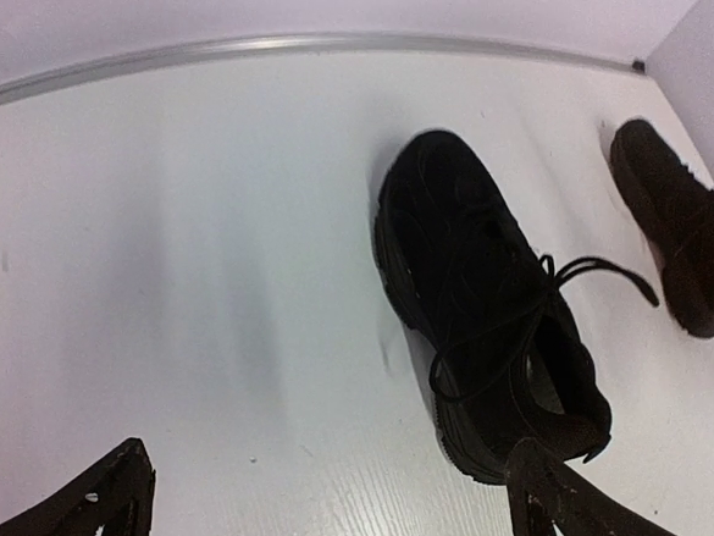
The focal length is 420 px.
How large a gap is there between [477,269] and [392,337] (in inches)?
3.48

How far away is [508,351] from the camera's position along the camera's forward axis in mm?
240

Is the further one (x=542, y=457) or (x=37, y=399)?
(x=37, y=399)

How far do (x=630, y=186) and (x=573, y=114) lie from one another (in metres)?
0.122

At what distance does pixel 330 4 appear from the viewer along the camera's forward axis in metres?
0.412

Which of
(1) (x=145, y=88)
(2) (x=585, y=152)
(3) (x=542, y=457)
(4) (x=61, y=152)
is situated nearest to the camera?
(3) (x=542, y=457)

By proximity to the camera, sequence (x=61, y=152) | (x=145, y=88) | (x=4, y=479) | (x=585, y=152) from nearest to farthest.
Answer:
(x=4, y=479)
(x=61, y=152)
(x=145, y=88)
(x=585, y=152)

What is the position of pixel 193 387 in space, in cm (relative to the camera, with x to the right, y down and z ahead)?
(-11.5, 8.5, 27.0)

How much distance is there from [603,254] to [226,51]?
46.0 cm

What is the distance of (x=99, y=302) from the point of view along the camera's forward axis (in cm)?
27.4

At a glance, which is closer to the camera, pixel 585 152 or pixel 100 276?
pixel 100 276

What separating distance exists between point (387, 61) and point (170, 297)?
1.102 feet

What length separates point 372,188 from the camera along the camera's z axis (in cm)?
35.9

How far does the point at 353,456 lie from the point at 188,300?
165mm

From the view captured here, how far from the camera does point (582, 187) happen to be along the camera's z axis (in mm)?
422

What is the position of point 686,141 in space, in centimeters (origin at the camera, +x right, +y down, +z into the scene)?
(57.1, -21.0, 53.8)

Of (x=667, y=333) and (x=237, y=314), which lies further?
(x=667, y=333)

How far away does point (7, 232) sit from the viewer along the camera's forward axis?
27.1cm

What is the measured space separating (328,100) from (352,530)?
0.375 m

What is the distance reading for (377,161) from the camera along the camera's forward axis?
0.370 metres

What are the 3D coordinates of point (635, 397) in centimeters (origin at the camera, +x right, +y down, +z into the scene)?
(28.2, 13.2, 34.4)

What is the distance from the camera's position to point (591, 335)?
1.167 feet

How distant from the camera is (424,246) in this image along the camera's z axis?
0.955 ft
